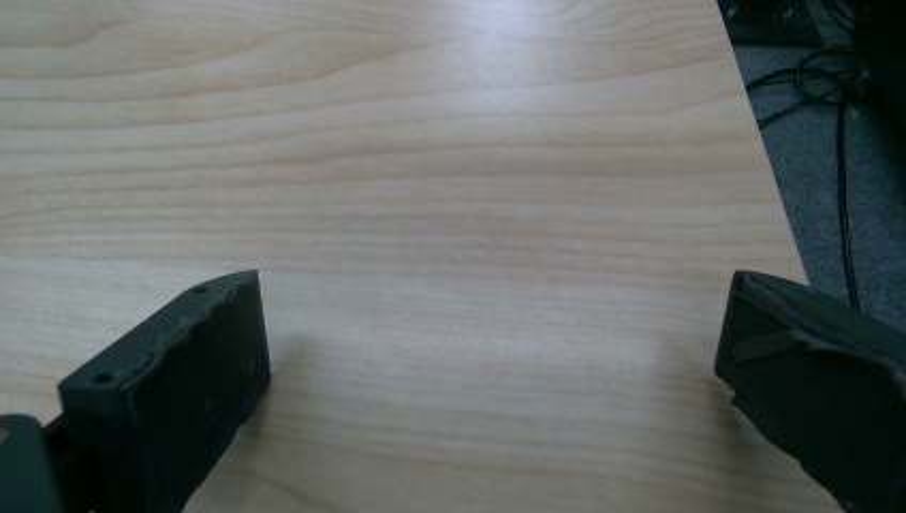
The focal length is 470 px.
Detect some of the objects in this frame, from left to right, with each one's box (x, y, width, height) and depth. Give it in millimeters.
black cable: [746, 68, 51, 24]; 1165 mm
black cable: [795, 47, 68, 60]; 1157 mm
black cable: [835, 96, 26, 216]; 1067 mm

